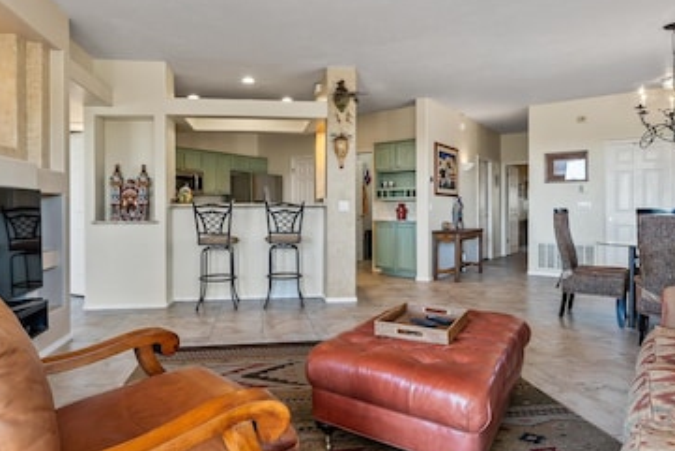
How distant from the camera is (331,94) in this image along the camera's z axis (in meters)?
5.10

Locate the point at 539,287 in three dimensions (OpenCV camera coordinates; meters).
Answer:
(2.60, 0.80, 6.11)

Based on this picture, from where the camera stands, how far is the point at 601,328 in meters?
3.99

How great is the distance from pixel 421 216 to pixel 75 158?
15.6ft

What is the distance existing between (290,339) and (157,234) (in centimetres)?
204

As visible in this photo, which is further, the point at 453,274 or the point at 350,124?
the point at 453,274

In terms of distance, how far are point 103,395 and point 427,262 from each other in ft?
18.5

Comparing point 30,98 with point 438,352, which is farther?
point 30,98

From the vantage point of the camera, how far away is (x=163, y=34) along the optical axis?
403cm

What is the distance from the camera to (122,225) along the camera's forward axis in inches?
181

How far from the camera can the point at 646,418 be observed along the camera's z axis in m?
1.31

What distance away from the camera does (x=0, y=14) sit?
2790 mm

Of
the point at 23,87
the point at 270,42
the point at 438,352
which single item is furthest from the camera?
the point at 270,42

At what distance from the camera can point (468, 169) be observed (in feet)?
26.7

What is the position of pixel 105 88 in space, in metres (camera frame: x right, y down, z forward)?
(-2.37, -1.38, 4.49)

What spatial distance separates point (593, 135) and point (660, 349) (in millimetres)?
5797

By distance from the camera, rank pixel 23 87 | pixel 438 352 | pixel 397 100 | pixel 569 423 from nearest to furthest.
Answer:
pixel 438 352 → pixel 569 423 → pixel 23 87 → pixel 397 100

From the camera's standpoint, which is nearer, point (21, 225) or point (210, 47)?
point (21, 225)

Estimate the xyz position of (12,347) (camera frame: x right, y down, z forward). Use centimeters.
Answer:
(-58, 21, 78)

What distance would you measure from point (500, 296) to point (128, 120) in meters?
4.69

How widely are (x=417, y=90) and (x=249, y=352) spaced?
4464mm

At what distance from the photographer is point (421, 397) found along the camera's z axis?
162cm

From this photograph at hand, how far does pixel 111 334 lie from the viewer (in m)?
3.67
